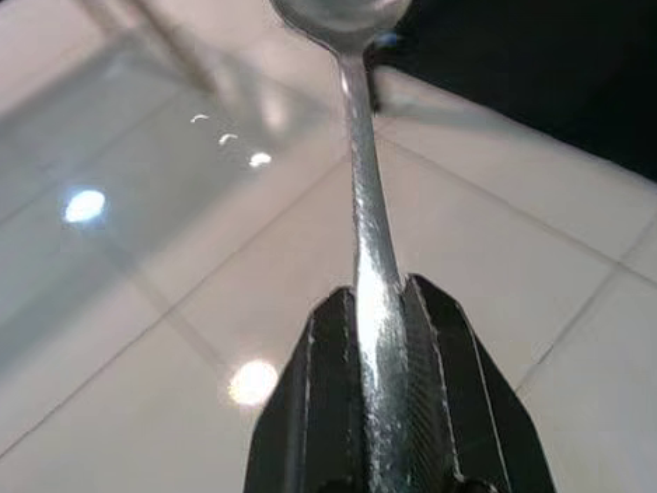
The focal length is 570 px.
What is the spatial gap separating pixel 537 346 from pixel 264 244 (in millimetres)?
504

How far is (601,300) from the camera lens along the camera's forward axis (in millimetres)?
852

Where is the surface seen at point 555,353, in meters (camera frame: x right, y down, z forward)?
(0.329, 0.155, 0.823)

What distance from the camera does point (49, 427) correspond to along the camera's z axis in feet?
3.074

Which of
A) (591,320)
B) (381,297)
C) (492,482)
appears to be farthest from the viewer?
(591,320)

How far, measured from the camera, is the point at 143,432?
0.891m

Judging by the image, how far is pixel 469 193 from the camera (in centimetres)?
101.2

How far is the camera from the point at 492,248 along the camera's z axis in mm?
935

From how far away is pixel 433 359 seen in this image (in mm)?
81

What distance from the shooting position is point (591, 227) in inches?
36.29

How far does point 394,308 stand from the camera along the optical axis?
0.094 m

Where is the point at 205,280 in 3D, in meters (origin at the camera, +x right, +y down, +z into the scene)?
(-0.224, 0.061, 1.040)

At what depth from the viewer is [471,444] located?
0.068 m

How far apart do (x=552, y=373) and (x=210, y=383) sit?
0.517m

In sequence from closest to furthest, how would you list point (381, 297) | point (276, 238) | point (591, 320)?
1. point (381, 297)
2. point (591, 320)
3. point (276, 238)

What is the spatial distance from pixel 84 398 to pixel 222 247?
0.347 m

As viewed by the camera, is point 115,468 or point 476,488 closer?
point 476,488

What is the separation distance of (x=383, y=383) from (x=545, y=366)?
809 millimetres

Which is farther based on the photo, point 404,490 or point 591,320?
point 591,320

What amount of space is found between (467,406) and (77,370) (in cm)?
103.9

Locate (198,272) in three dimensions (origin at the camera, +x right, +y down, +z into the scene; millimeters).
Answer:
(-241, 47, 1057)

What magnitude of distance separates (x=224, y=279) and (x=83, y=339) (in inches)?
10.88
